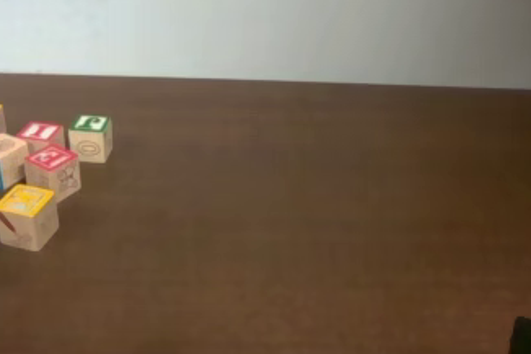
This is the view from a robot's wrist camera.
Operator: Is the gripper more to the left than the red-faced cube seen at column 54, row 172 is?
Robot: no
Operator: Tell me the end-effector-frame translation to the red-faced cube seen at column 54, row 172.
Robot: 0.115 m left, 0.114 m down, 0.275 m forward
